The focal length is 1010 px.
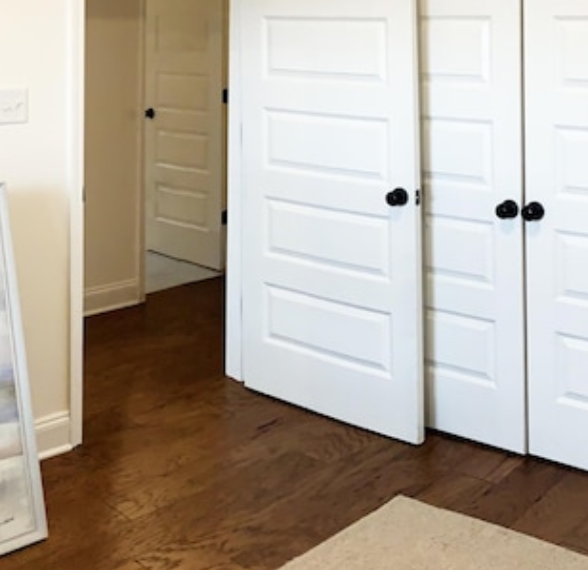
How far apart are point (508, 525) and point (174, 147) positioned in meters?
4.17

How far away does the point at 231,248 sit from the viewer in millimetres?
4468

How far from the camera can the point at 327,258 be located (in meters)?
4.09

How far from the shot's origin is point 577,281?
140 inches

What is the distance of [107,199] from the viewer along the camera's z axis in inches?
228

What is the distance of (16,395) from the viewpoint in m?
3.17

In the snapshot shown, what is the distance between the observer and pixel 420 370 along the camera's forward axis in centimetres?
389

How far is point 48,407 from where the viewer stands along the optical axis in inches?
149

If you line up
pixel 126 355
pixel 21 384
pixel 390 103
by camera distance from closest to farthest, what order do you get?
pixel 21 384 → pixel 390 103 → pixel 126 355

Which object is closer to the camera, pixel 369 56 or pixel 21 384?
pixel 21 384

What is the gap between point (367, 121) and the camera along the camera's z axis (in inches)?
151

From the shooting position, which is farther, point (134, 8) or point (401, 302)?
point (134, 8)

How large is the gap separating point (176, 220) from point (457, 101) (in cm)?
351

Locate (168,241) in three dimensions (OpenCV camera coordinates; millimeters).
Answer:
(-869, -307, 7028)

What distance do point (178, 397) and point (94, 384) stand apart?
0.43 meters

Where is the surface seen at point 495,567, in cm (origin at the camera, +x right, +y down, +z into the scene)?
(59, 82, 300)

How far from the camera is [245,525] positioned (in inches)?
129

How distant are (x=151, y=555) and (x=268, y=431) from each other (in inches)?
41.1

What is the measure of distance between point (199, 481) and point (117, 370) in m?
1.32

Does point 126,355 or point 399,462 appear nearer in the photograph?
point 399,462

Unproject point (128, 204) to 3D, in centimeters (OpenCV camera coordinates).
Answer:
(-97, -47, 591)

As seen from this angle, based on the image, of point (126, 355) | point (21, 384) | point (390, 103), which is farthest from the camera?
point (126, 355)

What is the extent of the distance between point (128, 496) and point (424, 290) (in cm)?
137
